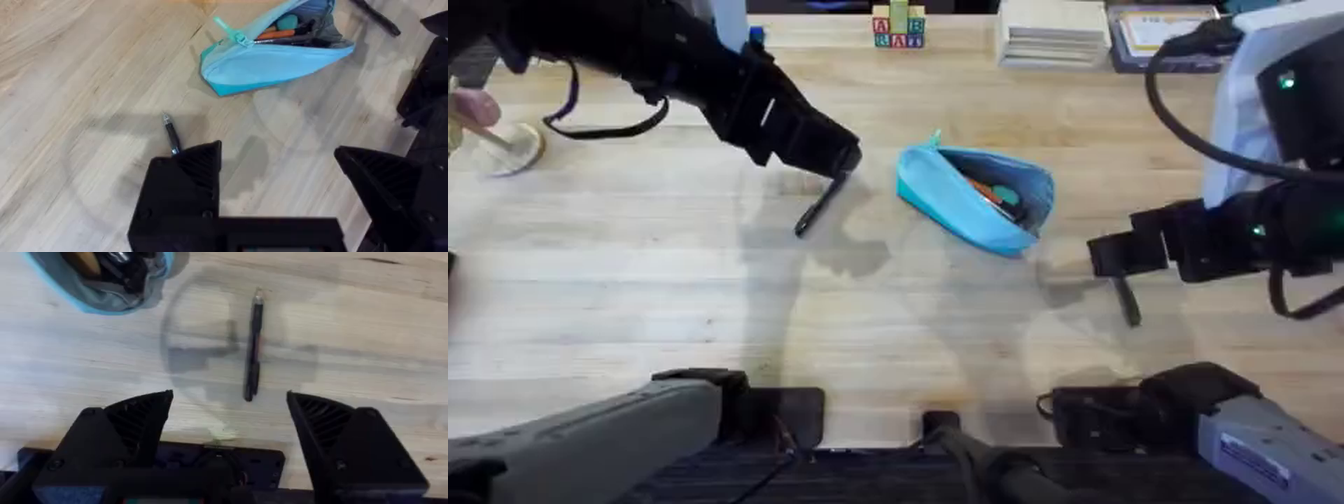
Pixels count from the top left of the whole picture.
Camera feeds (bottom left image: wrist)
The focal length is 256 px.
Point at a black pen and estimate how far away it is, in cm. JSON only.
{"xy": [253, 351], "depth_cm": 32.6}
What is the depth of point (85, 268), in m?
0.256
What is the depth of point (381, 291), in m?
0.323
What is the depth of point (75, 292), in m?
0.213
